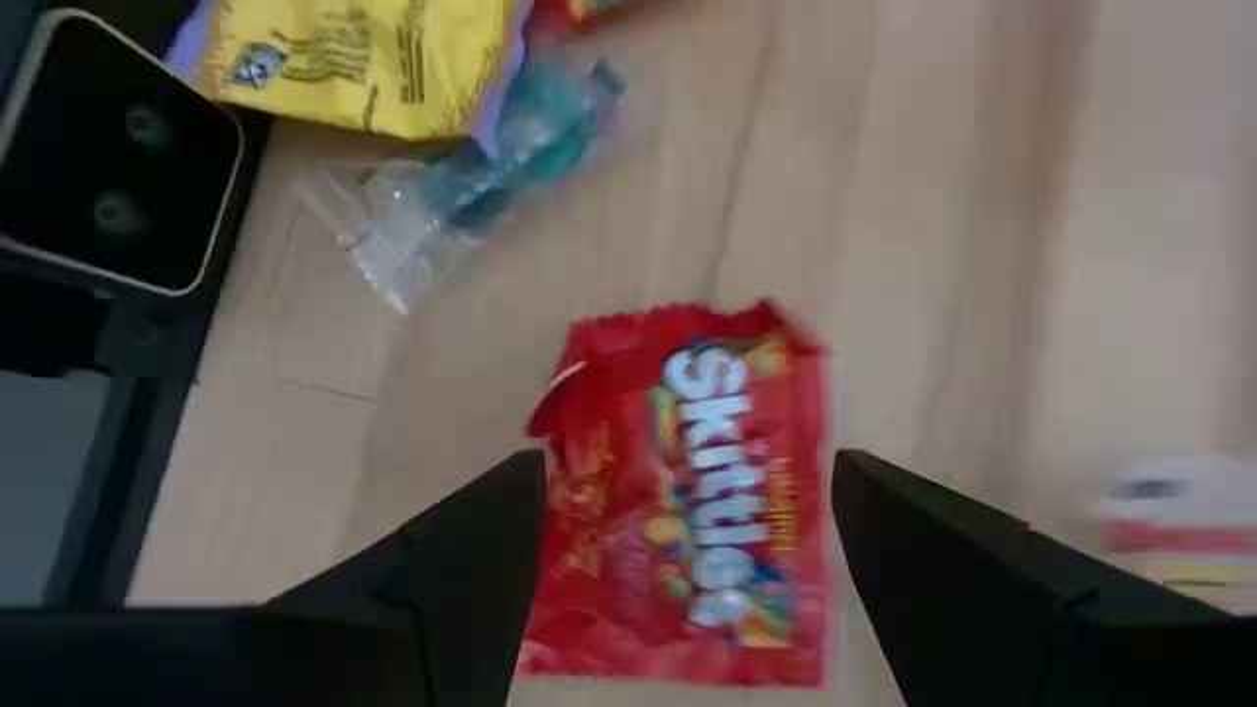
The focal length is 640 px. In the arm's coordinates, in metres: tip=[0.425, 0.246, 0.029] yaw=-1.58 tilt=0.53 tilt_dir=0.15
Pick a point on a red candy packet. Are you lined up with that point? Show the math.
Red candy packet: at (684, 521)
Spot straight below the gripper: (690, 465)
Gap right in the picture: about -0.001 m
Gap up in the picture: about -0.011 m
Picture right, in the arm's axes = (cos(yaw), sin(yaw)) = (cos(-1.58), sin(-1.58)) = (-0.009, -1.000)
Picture up, in the arm's axes = (-sin(yaw), cos(yaw)) = (1.000, -0.009)
Move = gap right * picture right + gap up * picture up = -0.001 * (-0.009, -1.000) + (-0.011) * (1.000, -0.009) = (-0.011, 0.001) m
New position = tip + move = (0.425, 0.246) + (-0.011, 0.001) = (0.414, 0.247) m
Length of the move = sqrt((-0.011)^2 + 0.001^2) = 0.011 m
Lined up (within 0.02 m)? 0.011 < 0.02, so yes
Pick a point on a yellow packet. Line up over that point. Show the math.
Yellow packet: at (366, 59)
Spot straight below the gripper: (690, 465)
Gap right in the picture: about -0.064 m
Gap up in the picture: about 0.080 m
Picture right, in the arm's axes = (cos(yaw), sin(yaw)) = (cos(-1.58), sin(-1.58)) = (-0.009, -1.000)
Picture up, in the arm's axes = (-sin(yaw), cos(yaw)) = (1.000, -0.009)
Move = gap right * picture right + gap up * picture up = -0.064 * (-0.009, -1.000) + 0.080 * (1.000, -0.009) = (0.081, 0.063) m
New position = tip + move = (0.425, 0.246) + (0.081, 0.063) = (0.506, 0.309) m
Length of the move = sqrt(0.081^2 + 0.063^2) = 0.103 m
Lined up to begin with (within 0.02 m)? 0.103 >= 0.02, so no
